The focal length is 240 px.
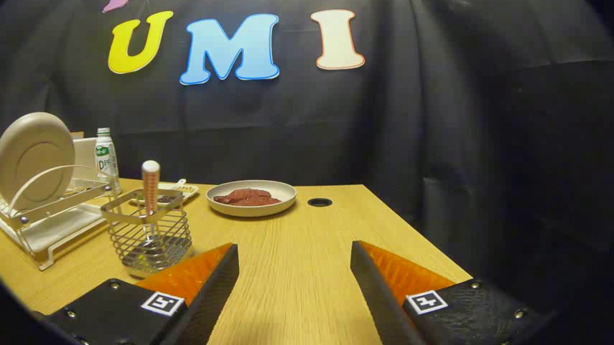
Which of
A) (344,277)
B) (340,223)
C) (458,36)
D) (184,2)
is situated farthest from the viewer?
(184,2)

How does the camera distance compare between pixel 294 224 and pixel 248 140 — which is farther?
pixel 248 140

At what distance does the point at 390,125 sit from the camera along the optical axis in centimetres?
73.3

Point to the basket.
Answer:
[147,239]

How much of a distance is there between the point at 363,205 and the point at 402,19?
2.578 feet

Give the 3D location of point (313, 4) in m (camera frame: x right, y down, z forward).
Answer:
(0.031, -0.708, 0.656)

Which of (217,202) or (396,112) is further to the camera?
(396,112)

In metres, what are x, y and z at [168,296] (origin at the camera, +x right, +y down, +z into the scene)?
(-0.055, 0.060, 0.070)

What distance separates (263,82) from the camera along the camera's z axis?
0.697 metres

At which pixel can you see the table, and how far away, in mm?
(293, 288), 209 mm

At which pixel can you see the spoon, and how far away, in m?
[150, 191], 0.169 m

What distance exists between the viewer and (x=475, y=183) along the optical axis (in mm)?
565

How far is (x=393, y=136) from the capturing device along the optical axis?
2.417 feet

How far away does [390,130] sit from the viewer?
736mm

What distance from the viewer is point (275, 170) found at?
745mm

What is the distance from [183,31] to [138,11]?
342 mm

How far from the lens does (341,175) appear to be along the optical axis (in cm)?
76.2

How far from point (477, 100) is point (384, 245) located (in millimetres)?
590

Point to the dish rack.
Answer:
(42,216)

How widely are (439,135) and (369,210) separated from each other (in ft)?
1.390

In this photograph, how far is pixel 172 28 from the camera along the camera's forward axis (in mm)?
619
